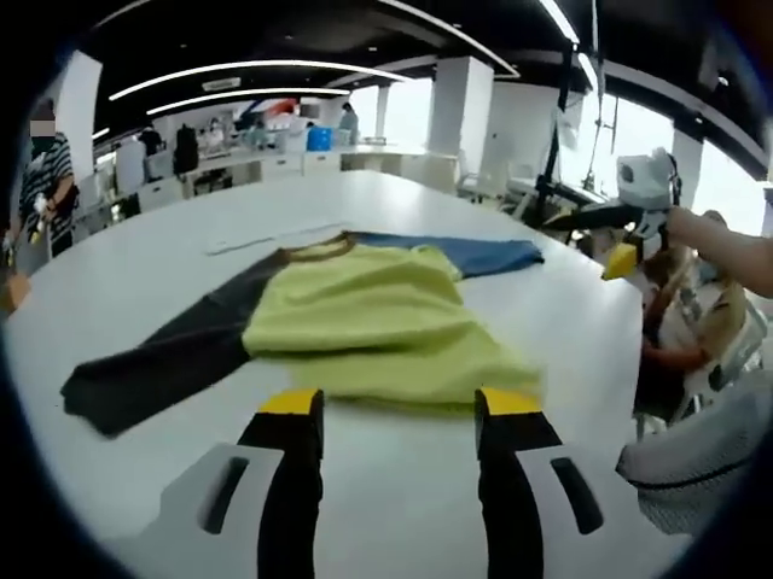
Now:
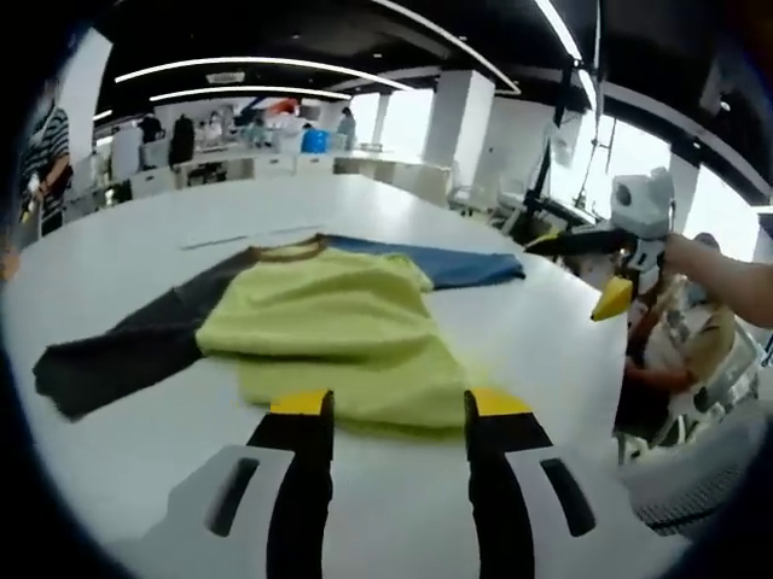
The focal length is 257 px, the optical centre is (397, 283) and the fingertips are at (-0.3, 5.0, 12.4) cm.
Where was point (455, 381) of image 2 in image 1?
[497, 362]
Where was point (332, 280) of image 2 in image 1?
[370, 275]
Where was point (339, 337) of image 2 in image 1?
[385, 328]
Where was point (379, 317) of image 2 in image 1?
[419, 307]
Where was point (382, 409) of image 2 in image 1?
[433, 391]
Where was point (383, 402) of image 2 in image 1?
[434, 384]
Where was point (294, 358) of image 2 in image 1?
[343, 352]
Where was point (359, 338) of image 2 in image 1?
[403, 328]
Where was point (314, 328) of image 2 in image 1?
[360, 322]
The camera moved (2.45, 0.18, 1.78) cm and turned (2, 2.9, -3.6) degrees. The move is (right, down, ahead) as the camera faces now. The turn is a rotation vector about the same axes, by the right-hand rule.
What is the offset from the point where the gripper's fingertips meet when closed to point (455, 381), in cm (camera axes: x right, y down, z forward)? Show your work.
In image 1: (497, 362)
Lens distortion: too large to triangulate
Estimated depth ~ 17.0 cm
Right of the camera ~ 4.2 cm
Down from the camera ~ 7.0 cm
From the fingertips = (right, down, depth) - fingertips = (4.2, 7.0, 17.0) - (-0.3, 5.0, 12.4) = (4.5, 2.0, 4.6) cm
Between the fingers? no
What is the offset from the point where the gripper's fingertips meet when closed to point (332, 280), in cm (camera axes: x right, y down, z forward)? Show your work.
In image 1: (370, 275)
Lens distortion: small
Without the rotation = (370, 275) rotated by (-2, -2.9, 3.6) degrees = (357, 282)
Shift in x = 357 - 332 = 25 px
Pixels from centre = 357 - 397 = -40 px
Depth = (focal length * move right - pixels from centre * move ahead) / shift = (257 * 2.45 - (-40) * 1.78) / 25 = (629.65 - (-71.2)) / 25 = 700.85 / 25 = 28.0 cm
Right of the camera = (x - centre x) * depth / focal length = (332 - 397) * 28.0 / 257 = -7.1 cm
Down from the camera = (y - centre y) * depth / focal length = (280 - 283) * 28.0 / 257 = -0.3 cm
From the fingertips = (right, down, depth) - fingertips = (-7.1, -0.3, 28.0) - (-0.3, 5.0, 12.4) = (-6.8, -5.3, 15.6) cm
Between the fingers? no
